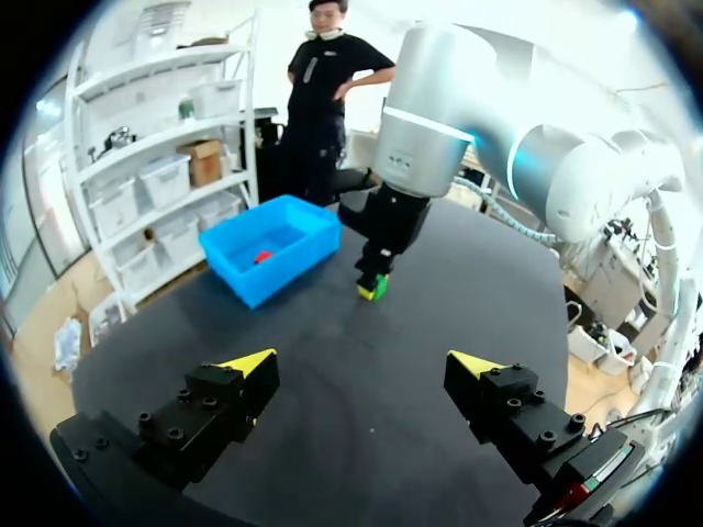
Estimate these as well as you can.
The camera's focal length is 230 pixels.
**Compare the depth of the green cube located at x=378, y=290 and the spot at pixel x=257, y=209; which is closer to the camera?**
green cube located at x=378, y=290

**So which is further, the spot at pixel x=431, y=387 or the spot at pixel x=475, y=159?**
spot at pixel x=475, y=159

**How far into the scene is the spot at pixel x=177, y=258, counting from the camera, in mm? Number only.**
1113

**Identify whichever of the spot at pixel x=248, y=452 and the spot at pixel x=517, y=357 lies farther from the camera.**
spot at pixel x=517, y=357

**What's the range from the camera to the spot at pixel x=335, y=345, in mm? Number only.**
301

